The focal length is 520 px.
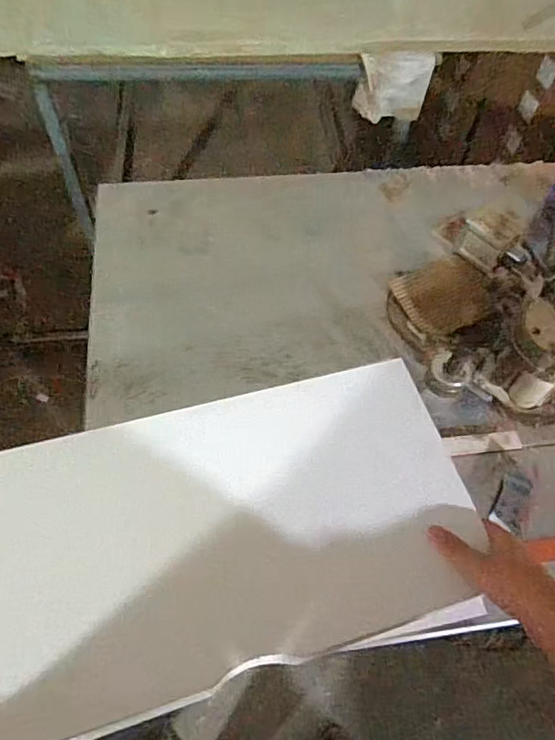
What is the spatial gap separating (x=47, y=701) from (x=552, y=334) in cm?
73.1

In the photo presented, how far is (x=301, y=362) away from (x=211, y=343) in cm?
14.6

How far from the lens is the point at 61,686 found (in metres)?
0.506

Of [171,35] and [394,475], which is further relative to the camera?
[171,35]

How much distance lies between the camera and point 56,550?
1.862 feet

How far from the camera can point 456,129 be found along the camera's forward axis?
7.128 ft

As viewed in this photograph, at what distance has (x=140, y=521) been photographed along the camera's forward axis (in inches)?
23.68

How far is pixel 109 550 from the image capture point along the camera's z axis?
0.582m

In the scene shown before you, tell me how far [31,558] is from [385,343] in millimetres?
566

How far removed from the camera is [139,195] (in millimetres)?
984

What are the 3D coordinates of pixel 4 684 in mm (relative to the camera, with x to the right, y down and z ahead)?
(-253, 291, 479)

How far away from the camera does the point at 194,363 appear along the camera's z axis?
0.790 metres

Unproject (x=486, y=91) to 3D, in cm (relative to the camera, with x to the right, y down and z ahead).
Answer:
(83.7, -111.0, 207.1)

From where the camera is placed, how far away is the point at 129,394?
2.454 ft

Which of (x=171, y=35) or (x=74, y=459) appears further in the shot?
(x=171, y=35)

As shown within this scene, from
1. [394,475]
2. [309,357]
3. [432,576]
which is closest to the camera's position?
[432,576]

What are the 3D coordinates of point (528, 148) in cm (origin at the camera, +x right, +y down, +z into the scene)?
(90.0, -79.2, 185.6)

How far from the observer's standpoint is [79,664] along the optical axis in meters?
0.523

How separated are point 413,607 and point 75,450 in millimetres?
420

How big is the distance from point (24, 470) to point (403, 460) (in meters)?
0.444

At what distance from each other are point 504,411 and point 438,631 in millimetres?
356

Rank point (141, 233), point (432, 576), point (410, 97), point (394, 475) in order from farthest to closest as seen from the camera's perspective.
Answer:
point (410, 97) > point (141, 233) > point (394, 475) > point (432, 576)
